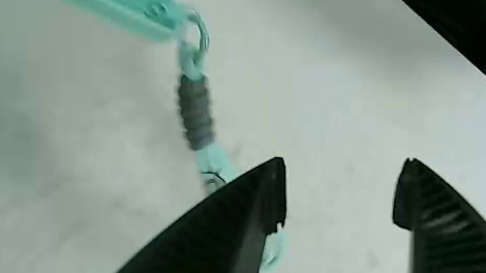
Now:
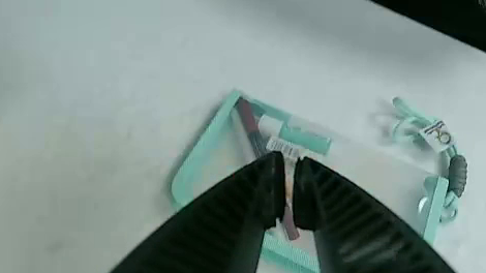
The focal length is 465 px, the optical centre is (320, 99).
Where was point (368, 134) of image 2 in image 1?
[316, 135]
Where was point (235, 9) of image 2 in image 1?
out of view
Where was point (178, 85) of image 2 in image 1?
[97, 19]
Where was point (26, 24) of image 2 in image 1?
out of view
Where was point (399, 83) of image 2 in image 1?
[367, 77]
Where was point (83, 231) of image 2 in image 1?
out of view
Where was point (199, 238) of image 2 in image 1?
on the gripper
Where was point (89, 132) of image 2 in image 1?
out of view
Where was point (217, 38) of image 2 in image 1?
out of view
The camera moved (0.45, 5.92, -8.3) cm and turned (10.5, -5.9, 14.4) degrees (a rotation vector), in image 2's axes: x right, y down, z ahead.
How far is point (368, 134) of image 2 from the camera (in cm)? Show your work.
In image 1: (316, 135)
Lens distortion: small
Without the rotation = (316, 135) rotated by (-10.5, 5.9, -14.4) degrees = (385, 216)
Parallax in y = 216 − 134 = 82 px
Pixels from centre = 216 − 99 = 117 px
Depth = (focal length × move down − pixels from centre × move ahead) ÷ parallax = (465 × 5.92 − 117 × (-8.3)) ÷ 82 = (2752.8 − (-971.1)) ÷ 82 = 3723.9 ÷ 82 = 45.4 cm
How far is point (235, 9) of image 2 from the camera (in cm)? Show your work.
In image 1: out of view, so can't triangulate
Depth ≈ 53.4 cm
